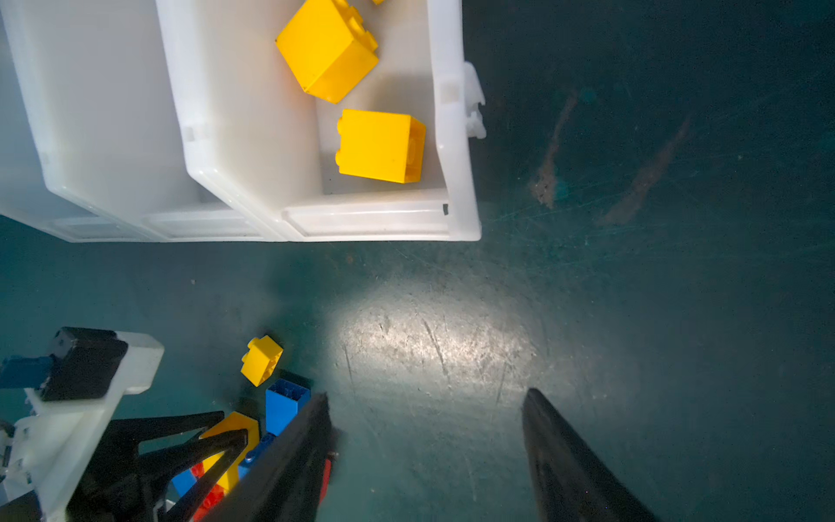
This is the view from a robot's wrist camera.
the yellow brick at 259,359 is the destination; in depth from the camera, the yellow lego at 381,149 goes farther
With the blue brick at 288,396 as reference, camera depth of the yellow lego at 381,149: closer.
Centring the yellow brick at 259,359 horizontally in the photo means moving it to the right.
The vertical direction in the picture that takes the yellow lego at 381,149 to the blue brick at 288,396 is down.
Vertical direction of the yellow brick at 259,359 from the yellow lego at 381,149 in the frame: down
